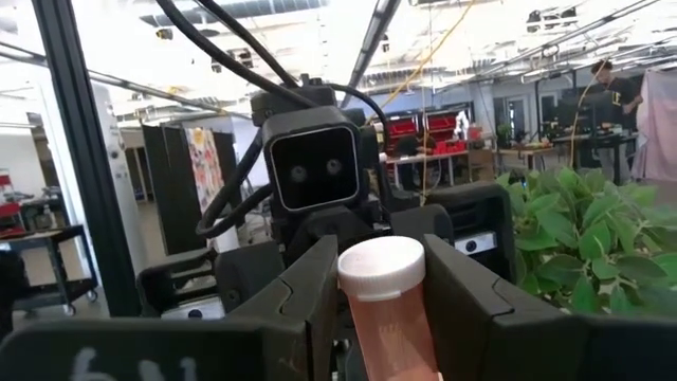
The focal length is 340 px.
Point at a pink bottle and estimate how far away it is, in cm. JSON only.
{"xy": [382, 265], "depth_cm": 9.4}
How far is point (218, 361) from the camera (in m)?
0.036
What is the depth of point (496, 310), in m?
0.062
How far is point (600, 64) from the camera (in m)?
4.111
